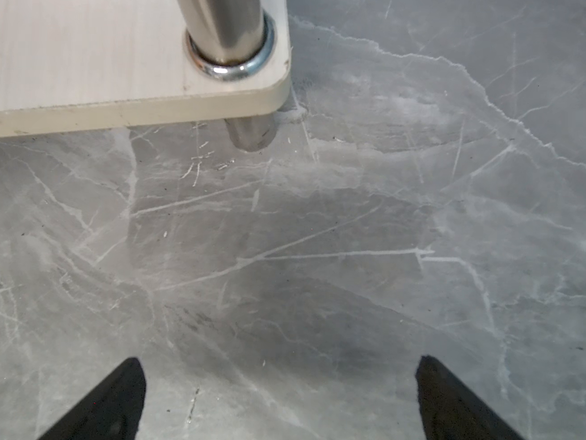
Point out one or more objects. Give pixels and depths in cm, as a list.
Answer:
- chrome leg [223,2]: 7.5 cm

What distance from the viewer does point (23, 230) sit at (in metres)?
0.151

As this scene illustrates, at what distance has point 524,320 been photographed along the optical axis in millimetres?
154

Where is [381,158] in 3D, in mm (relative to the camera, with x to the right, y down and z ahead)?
(48, -32, 164)

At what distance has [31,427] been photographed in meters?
0.139

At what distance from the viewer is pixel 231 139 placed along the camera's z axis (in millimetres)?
160

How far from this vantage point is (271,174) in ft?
0.526

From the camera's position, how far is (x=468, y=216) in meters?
0.161

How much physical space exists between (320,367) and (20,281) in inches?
6.07

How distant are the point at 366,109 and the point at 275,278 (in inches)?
3.95

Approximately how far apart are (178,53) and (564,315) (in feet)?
0.669

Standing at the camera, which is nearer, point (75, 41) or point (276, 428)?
point (75, 41)

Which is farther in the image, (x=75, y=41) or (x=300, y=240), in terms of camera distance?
(x=300, y=240)

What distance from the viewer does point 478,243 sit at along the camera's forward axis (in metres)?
0.159

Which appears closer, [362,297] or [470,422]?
[470,422]

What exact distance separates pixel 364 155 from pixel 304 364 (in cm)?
10.4

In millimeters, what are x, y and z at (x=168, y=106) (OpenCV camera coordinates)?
(-43, -37, 99)

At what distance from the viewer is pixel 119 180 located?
15.7 cm
